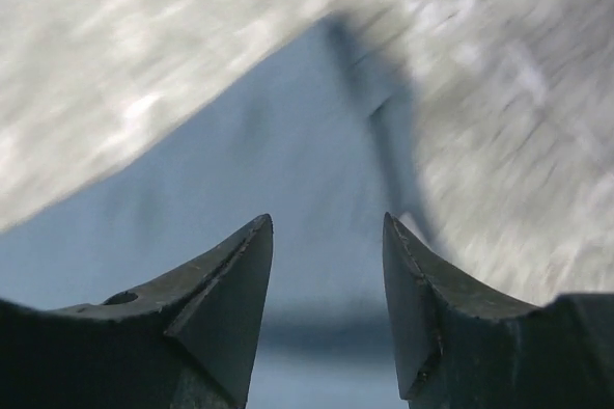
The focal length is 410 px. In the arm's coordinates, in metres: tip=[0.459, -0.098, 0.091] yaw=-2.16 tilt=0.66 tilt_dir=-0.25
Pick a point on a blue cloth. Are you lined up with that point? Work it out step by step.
Blue cloth: at (249, 157)
Going straight down, the gripper lands at: (367, 175)
Error right in the image ~ -0.069 m
Error up in the image ~ 0.007 m
Image right, in the arm's axes = (cos(yaw), sin(yaw)) = (cos(-2.16), sin(-2.16)) = (-0.556, -0.831)
Image up, in the arm's axes = (-sin(yaw), cos(yaw)) = (0.831, -0.556)
Move = error right * image right + error up * image up = -0.069 * (-0.556, -0.831) + 0.007 * (0.831, -0.556) = (0.044, 0.053) m
New position = tip + move = (0.459, -0.098) + (0.044, 0.053) = (0.503, -0.045) m
Length of the move = sqrt(0.044**2 + 0.053**2) = 0.069 m
Lined up (within 0.02 m)? 0.069 >= 0.02, so no
